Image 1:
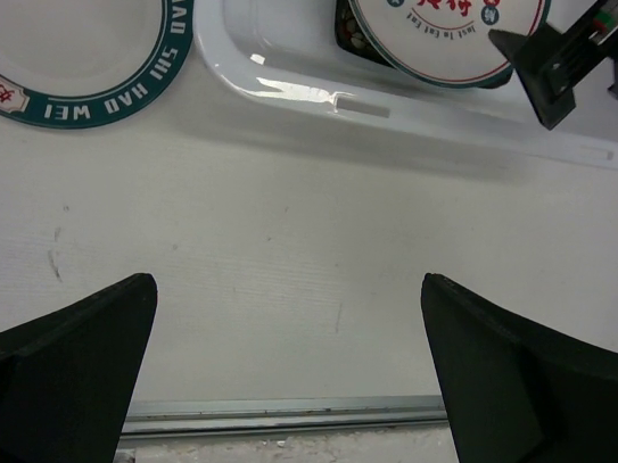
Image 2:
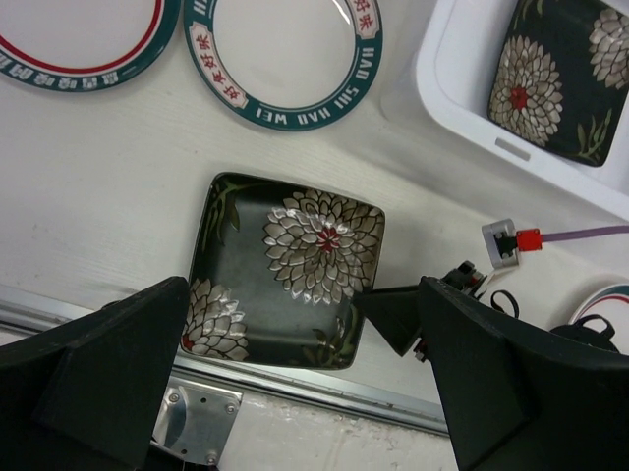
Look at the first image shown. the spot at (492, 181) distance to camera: 0.496 metres
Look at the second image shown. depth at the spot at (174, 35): 0.367 metres
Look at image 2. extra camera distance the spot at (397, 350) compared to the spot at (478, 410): 0.292 metres
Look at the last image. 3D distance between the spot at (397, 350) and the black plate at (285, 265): 0.143 metres
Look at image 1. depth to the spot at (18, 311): 0.356 metres
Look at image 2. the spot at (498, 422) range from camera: 0.085 metres
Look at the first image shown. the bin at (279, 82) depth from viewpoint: 0.255 metres
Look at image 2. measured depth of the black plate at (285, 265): 0.406 metres
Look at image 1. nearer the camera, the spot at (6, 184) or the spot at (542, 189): the spot at (6, 184)
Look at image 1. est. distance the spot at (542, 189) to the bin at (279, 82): 0.398 metres
